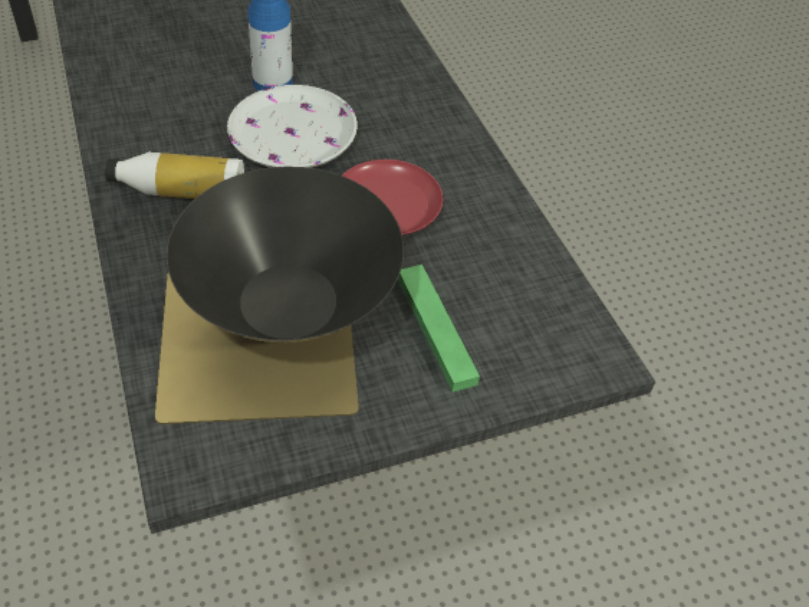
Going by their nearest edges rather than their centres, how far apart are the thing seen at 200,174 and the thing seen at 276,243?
7 centimetres
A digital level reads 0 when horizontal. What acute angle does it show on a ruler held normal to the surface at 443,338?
89 degrees
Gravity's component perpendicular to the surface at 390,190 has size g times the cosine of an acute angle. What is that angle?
0 degrees
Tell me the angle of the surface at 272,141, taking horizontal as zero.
0 degrees
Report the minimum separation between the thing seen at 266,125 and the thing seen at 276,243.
12 centimetres
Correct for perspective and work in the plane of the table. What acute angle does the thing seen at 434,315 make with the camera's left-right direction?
69 degrees
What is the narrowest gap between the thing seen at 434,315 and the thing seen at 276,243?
5 centimetres
